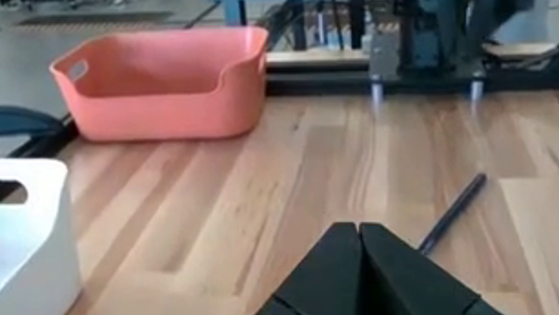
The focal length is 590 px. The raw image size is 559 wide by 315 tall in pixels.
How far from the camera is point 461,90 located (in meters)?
0.64

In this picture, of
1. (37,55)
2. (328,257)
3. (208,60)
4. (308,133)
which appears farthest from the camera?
(37,55)

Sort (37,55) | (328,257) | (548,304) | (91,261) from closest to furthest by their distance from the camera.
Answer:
(328,257), (548,304), (91,261), (37,55)

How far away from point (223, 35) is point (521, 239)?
1.258 feet

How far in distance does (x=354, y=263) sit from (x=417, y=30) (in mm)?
589

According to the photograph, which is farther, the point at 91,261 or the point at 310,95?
the point at 310,95

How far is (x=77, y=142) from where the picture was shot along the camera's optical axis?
0.61 meters

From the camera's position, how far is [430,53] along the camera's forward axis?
0.64 meters

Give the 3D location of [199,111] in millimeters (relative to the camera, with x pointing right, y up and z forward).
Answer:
(-73, 42, 553)

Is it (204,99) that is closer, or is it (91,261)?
(91,261)

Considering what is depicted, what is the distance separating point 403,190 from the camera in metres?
0.47

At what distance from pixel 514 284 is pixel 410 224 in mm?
89

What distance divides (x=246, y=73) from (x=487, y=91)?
273 mm

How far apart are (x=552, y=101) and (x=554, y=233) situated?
0.846ft

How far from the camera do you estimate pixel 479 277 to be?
358mm

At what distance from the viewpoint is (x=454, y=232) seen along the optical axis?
0.41 m

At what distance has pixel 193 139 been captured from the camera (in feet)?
1.94

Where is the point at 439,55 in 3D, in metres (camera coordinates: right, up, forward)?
(0.178, 0.113, 0.644)

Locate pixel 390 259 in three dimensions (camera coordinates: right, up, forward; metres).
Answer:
(0.017, -0.015, 0.087)

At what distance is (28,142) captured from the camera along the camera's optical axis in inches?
22.97

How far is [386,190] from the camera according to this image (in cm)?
46.8

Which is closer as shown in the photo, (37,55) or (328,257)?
(328,257)

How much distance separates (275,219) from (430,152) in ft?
0.55
